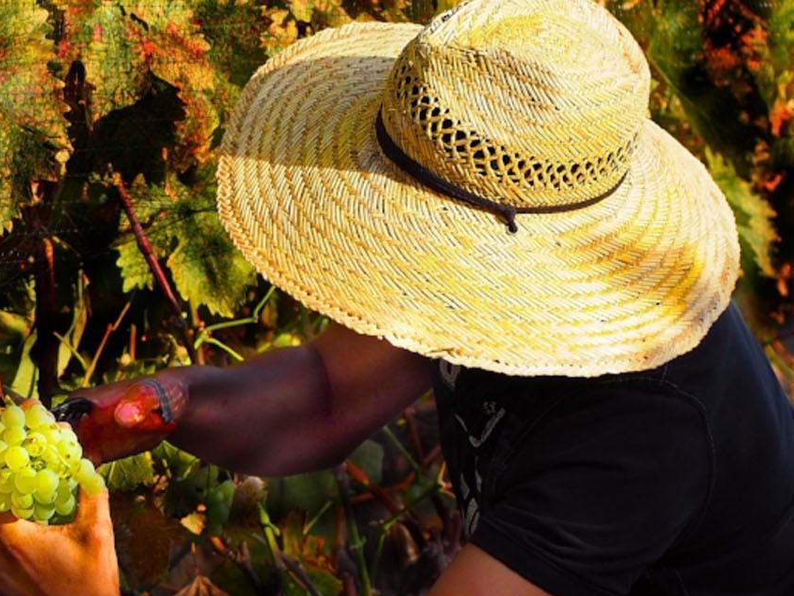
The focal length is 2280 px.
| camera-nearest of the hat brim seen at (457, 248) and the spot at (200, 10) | The hat brim seen at (457, 248) |
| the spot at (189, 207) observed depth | 7 ft |
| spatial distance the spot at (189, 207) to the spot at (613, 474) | 2 ft |
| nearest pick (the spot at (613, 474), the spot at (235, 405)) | The spot at (613, 474) |
